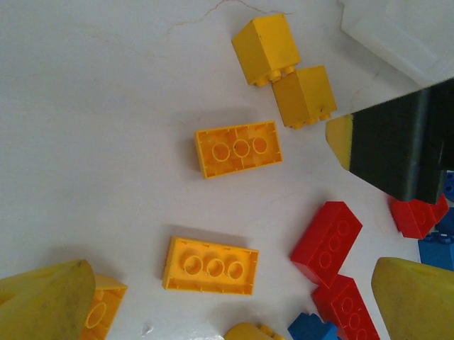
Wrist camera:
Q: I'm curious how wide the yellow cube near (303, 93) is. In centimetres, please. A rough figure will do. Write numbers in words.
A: Four centimetres.
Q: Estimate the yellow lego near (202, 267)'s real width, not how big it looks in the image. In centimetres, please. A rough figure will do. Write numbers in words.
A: Three centimetres.
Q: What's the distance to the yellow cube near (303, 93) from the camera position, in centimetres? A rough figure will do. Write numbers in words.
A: Twenty-one centimetres.
